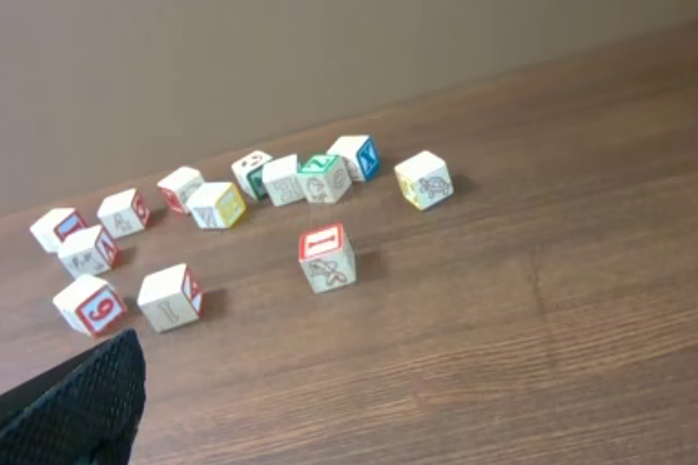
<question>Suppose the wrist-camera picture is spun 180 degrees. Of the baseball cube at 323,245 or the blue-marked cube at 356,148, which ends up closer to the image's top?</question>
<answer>The baseball cube</answer>
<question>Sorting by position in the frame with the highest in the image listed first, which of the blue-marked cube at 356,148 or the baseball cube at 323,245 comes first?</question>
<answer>The blue-marked cube</answer>
